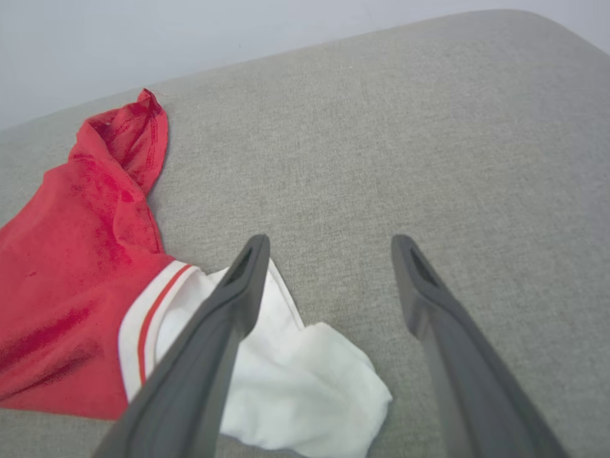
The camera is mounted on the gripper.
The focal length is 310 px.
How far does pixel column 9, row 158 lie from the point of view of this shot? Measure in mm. 368 millimeters.
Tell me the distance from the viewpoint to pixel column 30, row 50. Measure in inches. 21.3 inches.
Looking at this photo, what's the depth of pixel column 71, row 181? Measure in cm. 24.9 centimeters.
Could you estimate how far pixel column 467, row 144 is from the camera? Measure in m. 0.219 meters.
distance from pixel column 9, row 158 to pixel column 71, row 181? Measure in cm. 20.5 centimeters.
